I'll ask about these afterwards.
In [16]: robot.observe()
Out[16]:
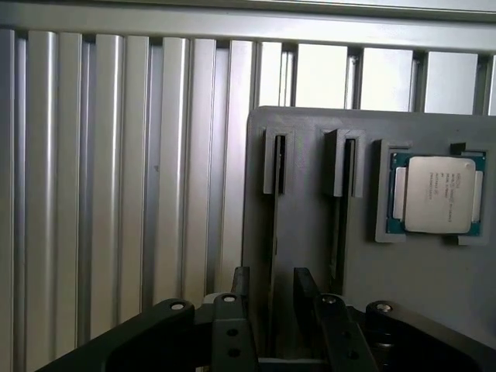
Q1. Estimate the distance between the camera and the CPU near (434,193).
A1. 16.6cm.

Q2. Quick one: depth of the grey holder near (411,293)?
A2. 18.2cm.

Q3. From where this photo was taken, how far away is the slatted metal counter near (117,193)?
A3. 18.7cm.

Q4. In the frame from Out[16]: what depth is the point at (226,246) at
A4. 18.7cm.

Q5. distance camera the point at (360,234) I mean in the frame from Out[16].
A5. 18.0cm.

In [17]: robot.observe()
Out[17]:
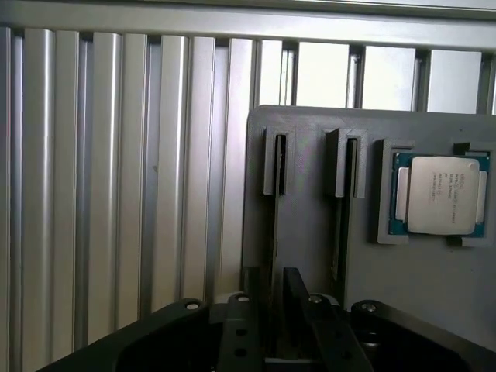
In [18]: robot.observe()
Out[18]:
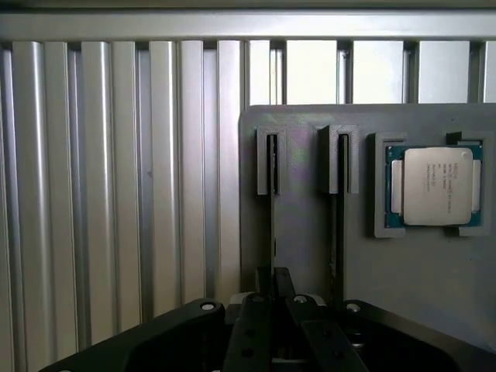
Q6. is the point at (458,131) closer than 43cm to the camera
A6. Yes.

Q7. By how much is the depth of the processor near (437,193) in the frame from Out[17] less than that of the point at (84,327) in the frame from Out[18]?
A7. 2.5cm.

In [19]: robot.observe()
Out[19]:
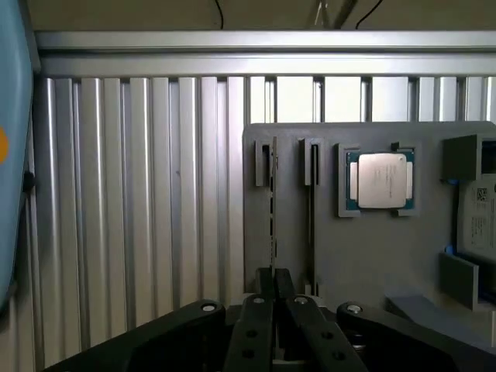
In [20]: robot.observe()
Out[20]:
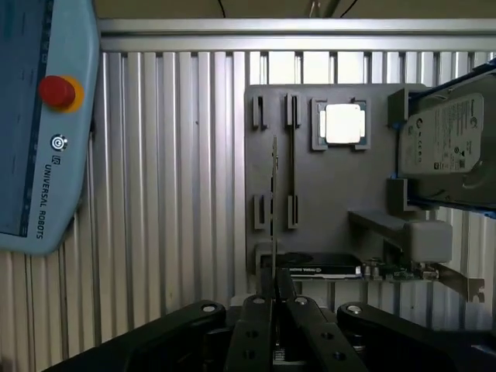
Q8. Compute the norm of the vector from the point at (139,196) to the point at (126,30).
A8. 18.9cm.

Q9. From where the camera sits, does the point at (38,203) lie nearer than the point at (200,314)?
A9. No.

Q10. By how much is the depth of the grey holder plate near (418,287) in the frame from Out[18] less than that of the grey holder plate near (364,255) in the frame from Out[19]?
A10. 7.0cm.

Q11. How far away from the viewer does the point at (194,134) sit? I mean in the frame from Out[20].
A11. 35.5cm.

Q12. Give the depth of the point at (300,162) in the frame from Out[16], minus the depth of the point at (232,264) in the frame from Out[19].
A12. -7.8cm.

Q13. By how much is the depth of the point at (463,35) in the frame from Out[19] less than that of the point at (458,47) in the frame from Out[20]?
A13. 9.9cm.

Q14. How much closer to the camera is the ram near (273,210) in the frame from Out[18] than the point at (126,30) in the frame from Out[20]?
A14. 17.4cm.

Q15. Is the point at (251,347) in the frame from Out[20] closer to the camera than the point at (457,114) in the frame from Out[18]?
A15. Yes.

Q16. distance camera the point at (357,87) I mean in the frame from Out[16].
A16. 18.6cm.

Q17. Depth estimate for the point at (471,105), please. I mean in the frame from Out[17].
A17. 18.0cm.

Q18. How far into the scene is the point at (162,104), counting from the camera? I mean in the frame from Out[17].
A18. 18.1cm.

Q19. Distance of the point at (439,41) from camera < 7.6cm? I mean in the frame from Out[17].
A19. No.

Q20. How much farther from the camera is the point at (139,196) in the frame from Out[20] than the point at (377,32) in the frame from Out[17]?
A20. 17.4cm.

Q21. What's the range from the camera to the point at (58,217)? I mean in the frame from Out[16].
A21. 18.6cm.

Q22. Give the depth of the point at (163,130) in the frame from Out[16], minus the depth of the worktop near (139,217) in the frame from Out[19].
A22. -7.1cm.

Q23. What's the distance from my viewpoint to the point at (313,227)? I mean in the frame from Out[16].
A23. 18.0cm.

